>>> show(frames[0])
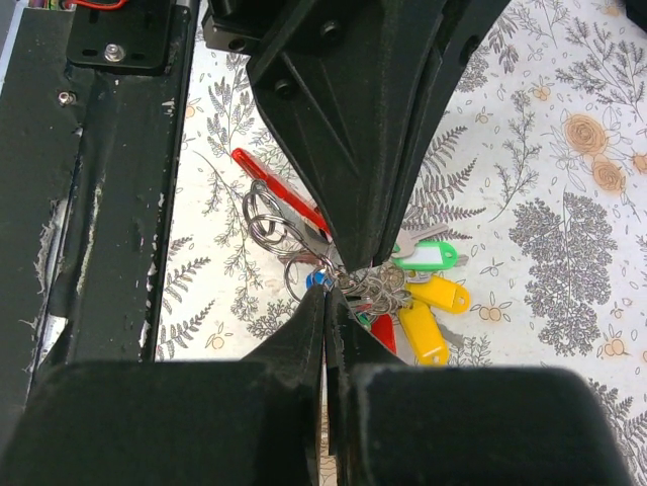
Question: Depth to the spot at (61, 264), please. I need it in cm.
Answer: Around 25.4 cm.

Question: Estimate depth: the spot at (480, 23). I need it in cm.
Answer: Around 11.8 cm.

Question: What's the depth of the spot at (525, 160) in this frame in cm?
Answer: Around 32.1 cm.

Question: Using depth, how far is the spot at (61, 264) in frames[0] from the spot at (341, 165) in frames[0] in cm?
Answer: Around 21.5 cm.

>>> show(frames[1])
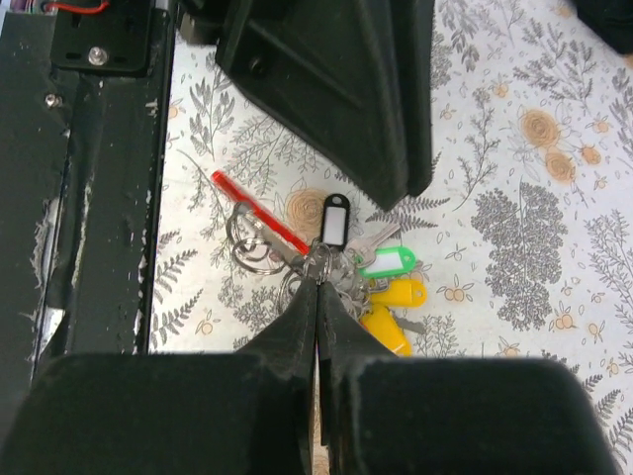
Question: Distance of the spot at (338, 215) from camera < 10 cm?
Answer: No.

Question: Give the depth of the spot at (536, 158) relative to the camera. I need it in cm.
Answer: Around 35.0 cm.

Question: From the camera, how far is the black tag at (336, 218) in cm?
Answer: Around 29.7 cm.

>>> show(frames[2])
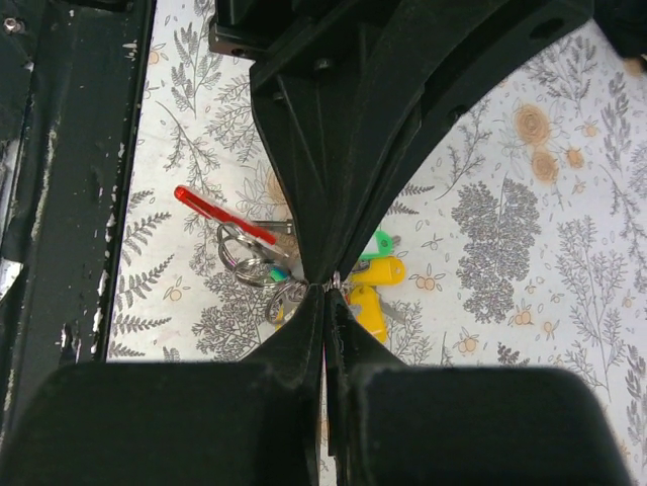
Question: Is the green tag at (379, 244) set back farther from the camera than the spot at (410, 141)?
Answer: Yes.

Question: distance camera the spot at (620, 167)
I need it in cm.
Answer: Around 38.7 cm.

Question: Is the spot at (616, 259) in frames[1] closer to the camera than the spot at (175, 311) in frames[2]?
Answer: No.

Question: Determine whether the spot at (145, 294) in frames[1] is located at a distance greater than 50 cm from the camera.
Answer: No.

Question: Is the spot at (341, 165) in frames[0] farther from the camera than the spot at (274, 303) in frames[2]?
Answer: No.

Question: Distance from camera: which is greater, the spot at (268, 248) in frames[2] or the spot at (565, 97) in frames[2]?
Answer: The spot at (565, 97) in frames[2].

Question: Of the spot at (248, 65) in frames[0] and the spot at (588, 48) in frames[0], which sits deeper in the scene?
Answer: The spot at (588, 48) in frames[0].

